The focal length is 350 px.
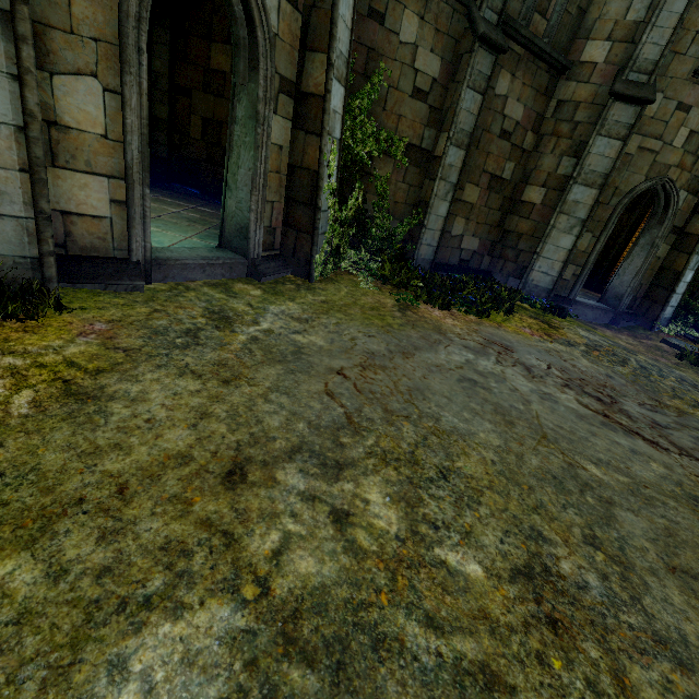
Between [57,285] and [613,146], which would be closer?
[57,285]

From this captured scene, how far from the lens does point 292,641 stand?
1.59 meters

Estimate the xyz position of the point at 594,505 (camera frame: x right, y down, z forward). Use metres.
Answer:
(2.10, 1.33, 2.99)

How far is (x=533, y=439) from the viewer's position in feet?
12.0

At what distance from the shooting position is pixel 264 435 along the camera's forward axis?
2730mm

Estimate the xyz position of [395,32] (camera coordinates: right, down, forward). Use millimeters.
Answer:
(950, -6497, 7156)

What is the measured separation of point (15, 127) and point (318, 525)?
4281 millimetres

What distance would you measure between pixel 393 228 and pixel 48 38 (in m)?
6.69

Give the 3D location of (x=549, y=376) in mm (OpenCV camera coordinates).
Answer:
(3049, 407, 5316)

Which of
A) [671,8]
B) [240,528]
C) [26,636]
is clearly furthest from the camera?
[671,8]

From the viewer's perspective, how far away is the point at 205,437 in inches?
101

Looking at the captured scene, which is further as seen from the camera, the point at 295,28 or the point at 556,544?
the point at 295,28

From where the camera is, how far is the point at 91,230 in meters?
4.30

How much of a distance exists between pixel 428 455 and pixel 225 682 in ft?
6.65

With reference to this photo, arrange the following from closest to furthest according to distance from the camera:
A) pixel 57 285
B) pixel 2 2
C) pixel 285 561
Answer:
pixel 285 561
pixel 2 2
pixel 57 285

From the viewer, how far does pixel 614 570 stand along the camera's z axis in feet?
7.89

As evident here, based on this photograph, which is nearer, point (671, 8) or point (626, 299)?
point (671, 8)

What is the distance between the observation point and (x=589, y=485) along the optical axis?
321cm

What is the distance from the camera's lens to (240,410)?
115 inches

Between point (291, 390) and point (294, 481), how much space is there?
110 cm

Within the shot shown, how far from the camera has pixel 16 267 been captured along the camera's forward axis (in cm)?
350

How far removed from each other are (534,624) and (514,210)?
1128 centimetres

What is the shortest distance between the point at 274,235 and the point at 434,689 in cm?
638
